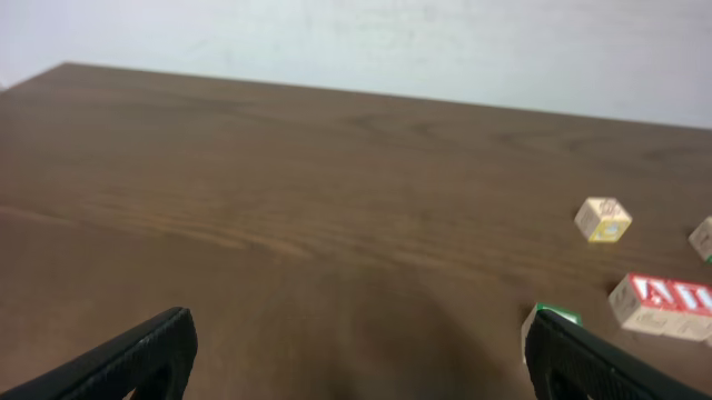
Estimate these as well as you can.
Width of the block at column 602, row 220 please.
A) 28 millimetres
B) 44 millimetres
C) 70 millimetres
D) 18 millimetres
B) 44 millimetres
